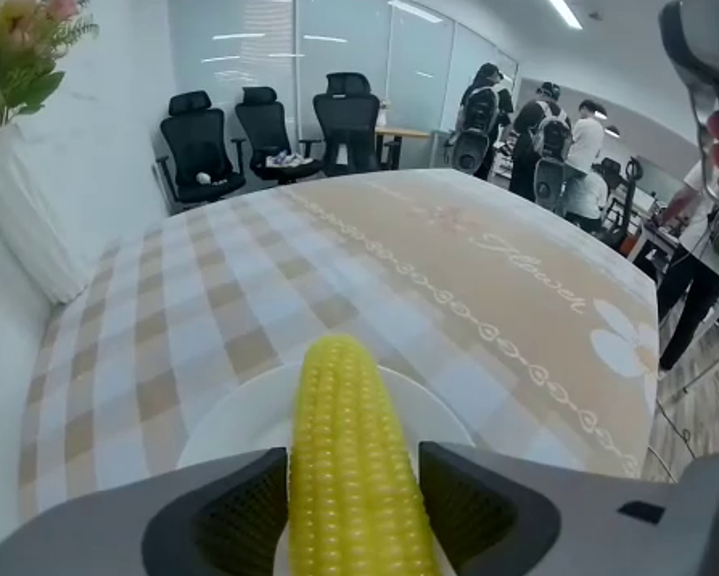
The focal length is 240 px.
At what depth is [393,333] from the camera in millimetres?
176

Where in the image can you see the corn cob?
(351, 568)

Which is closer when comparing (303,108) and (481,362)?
(481,362)

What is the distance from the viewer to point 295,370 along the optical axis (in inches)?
5.34

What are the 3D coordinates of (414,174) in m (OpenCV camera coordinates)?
(0.132, -0.278, 0.575)

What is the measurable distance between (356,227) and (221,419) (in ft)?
0.869

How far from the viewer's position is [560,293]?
9.34 inches

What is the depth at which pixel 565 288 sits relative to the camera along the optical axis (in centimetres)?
24.7

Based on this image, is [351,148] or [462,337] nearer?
[462,337]

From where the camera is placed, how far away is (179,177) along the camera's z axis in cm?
164.9

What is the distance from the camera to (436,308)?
20.2cm

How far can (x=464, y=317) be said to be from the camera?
0.195m

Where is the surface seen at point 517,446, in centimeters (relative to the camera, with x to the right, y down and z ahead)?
(9.6, 9.0, 11.0)

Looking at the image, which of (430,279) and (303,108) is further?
(303,108)

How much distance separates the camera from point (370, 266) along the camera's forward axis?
0.246 m

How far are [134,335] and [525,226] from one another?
55.6 cm

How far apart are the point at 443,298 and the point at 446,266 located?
0.057 meters

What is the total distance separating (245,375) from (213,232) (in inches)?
9.46
